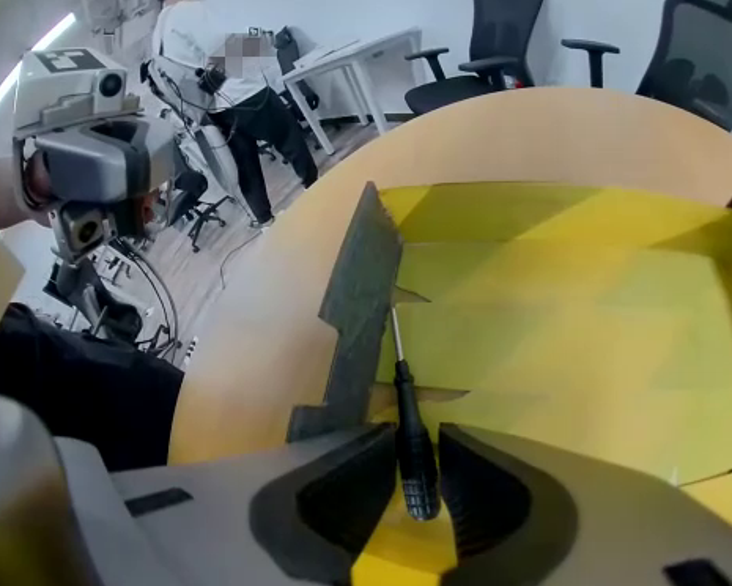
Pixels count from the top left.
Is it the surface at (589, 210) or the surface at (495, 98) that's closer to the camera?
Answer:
In the depth comparison of the surface at (589, 210) and the surface at (495, 98), the closer one is the surface at (589, 210).
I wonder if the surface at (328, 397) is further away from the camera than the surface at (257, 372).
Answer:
No
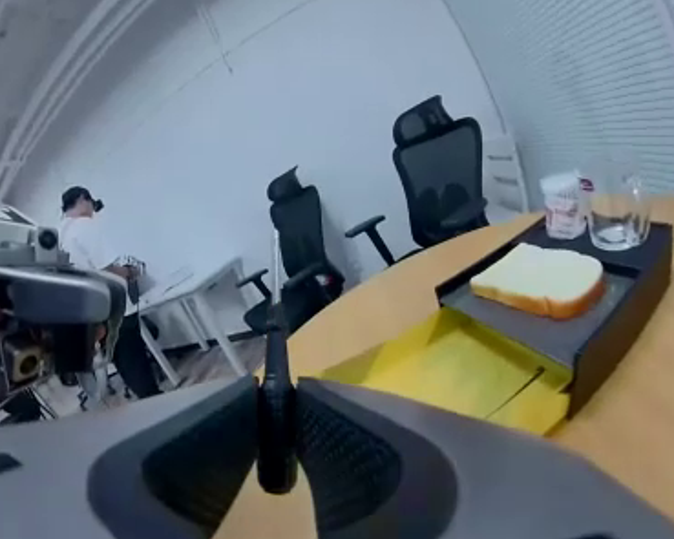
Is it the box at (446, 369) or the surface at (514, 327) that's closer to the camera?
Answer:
In the depth comparison of the box at (446, 369) and the surface at (514, 327), the closer one is the surface at (514, 327).
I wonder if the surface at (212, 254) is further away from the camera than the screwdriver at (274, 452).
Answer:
Yes
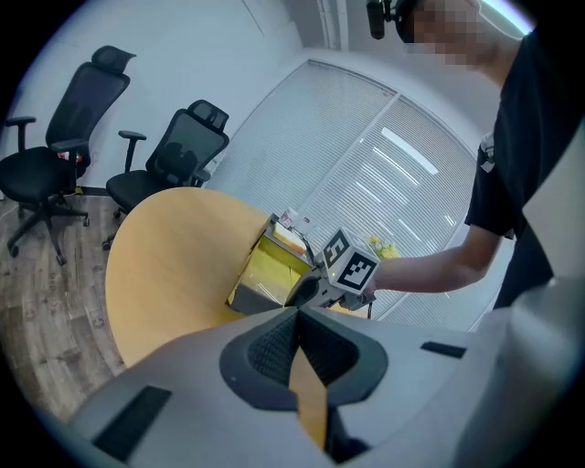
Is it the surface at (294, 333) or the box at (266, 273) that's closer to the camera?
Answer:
In the depth comparison of the surface at (294, 333) and the box at (266, 273), the closer one is the surface at (294, 333).
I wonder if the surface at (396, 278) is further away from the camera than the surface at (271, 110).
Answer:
No
